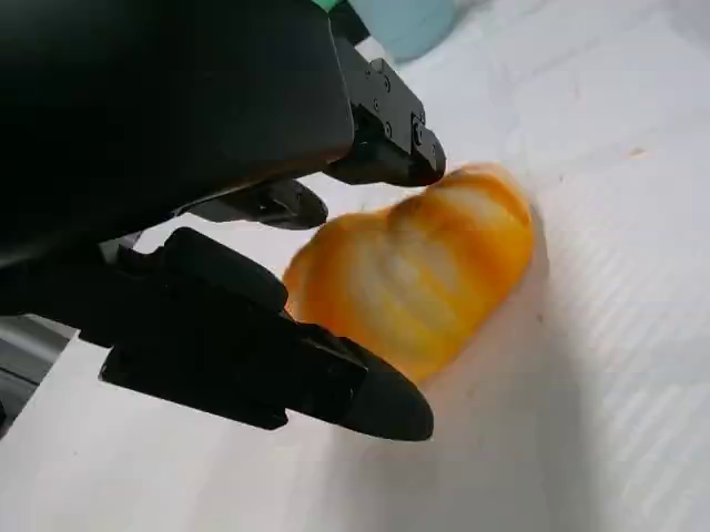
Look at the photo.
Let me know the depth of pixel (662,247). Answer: I'd estimate 14 cm.
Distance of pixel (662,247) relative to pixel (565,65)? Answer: ~15 cm
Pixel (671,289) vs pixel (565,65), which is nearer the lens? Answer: Pixel (671,289) sits closer.
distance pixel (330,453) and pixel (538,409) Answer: About 8 cm, straight-line.
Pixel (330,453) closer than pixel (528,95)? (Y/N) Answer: Y
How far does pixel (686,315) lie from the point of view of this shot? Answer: 12 cm or so.
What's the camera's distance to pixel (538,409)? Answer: Around 13 cm.
